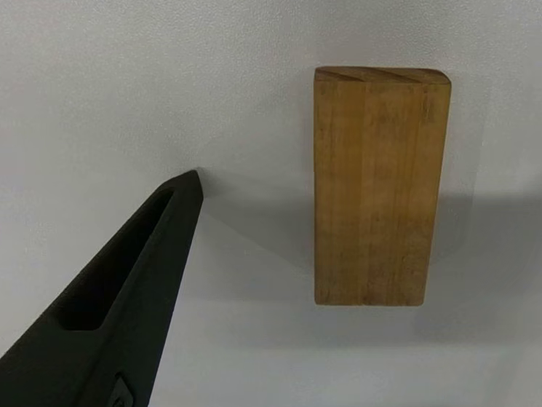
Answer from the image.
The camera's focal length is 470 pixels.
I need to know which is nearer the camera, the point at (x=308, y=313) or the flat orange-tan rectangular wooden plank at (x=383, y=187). The flat orange-tan rectangular wooden plank at (x=383, y=187)
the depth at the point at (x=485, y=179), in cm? 15.3 cm
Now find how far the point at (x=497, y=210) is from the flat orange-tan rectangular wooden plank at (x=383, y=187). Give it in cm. 5.6 cm
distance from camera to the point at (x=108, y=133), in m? 0.157 m
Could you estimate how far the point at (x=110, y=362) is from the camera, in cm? 8.1 cm
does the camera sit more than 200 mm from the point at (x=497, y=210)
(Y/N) N
